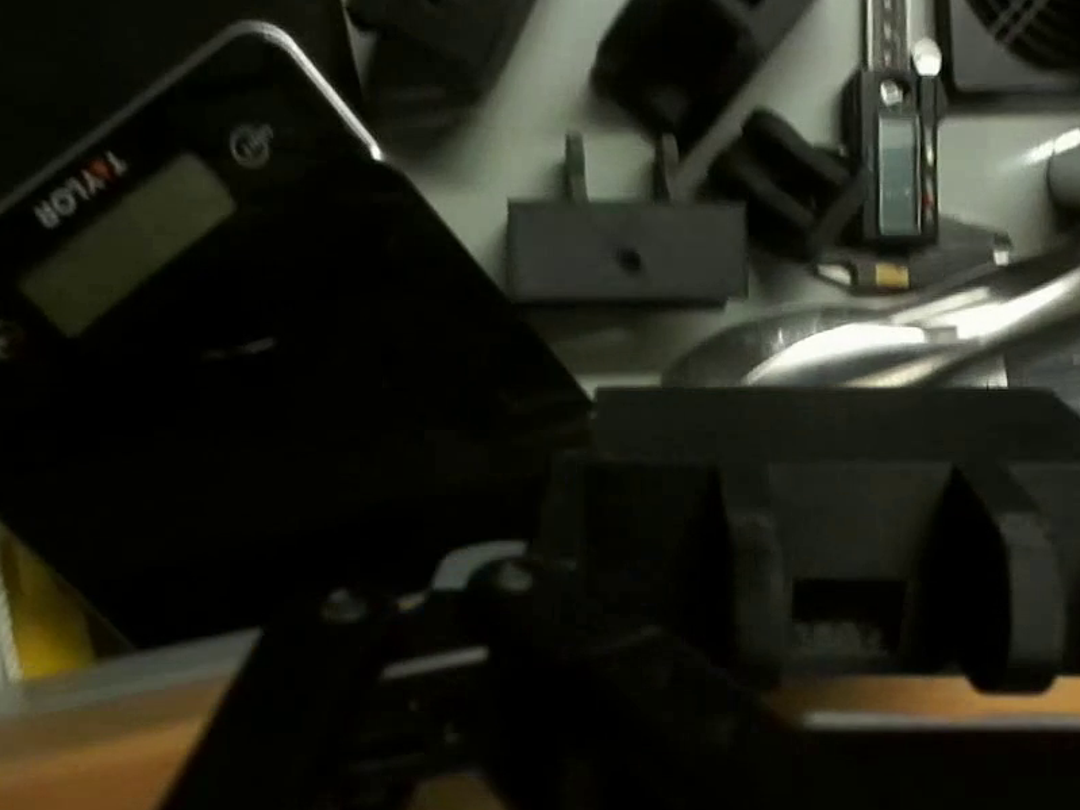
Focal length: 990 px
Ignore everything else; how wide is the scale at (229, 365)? 0.149 meters
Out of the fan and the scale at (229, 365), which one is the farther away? the fan
